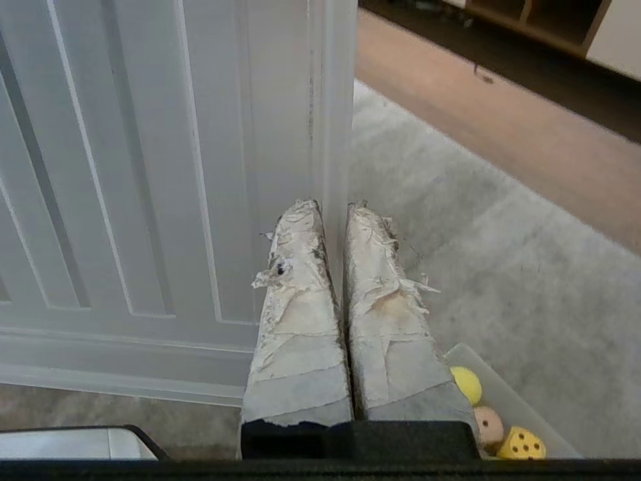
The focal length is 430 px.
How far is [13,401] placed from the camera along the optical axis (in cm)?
72.3

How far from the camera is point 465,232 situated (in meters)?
0.913

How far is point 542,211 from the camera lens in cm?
94.5

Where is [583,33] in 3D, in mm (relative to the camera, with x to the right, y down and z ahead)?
(648, -511, 1103)

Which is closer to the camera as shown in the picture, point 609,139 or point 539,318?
point 539,318

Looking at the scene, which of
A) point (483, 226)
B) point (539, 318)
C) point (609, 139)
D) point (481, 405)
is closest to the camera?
point (481, 405)

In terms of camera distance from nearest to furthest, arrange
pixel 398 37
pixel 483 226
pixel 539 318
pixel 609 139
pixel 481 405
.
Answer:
1. pixel 481 405
2. pixel 539 318
3. pixel 483 226
4. pixel 609 139
5. pixel 398 37

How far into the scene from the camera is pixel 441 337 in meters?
0.773

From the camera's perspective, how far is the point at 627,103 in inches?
45.39

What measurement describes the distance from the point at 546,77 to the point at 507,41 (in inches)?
8.06

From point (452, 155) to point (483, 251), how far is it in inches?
11.06

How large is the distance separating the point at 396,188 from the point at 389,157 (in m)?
0.104

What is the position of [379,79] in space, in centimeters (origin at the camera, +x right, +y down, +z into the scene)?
(16.8, -46.3, 125.9)

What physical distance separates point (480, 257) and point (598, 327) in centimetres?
22.8

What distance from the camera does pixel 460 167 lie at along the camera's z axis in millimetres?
1030

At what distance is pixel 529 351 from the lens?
29.78 inches

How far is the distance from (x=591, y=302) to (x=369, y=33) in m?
1.053

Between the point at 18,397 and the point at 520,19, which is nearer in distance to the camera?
the point at 18,397

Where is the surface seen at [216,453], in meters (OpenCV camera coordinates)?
(-0.162, 0.331, 0.658)

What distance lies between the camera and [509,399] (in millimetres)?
645

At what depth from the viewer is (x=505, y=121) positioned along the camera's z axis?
44.53 inches

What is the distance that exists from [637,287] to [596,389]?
0.239 metres

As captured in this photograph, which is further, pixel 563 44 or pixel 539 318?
pixel 563 44
